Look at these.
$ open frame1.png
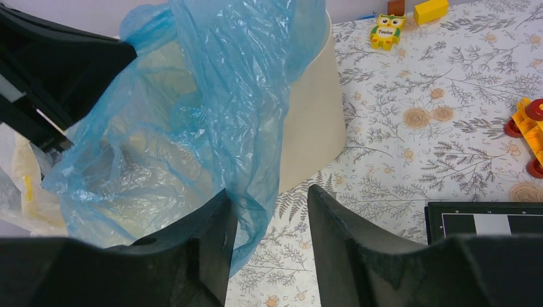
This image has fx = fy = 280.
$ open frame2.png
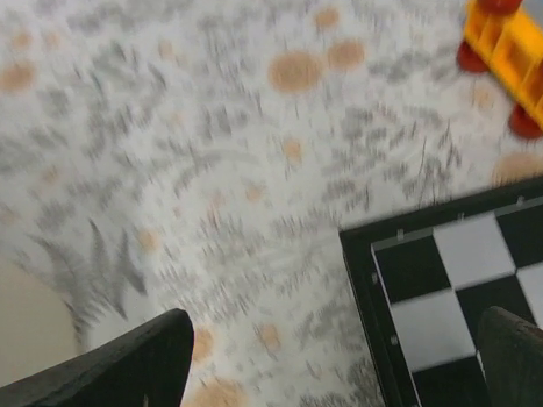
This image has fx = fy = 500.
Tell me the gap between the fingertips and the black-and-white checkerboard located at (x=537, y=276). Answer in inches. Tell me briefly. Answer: The distance separating the black-and-white checkerboard located at (x=537, y=276) from the fingertips is 6.3in.
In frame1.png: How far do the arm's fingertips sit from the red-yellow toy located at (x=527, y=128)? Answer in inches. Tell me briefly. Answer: The red-yellow toy located at (x=527, y=128) sits 16.7in from the gripper's fingertips.
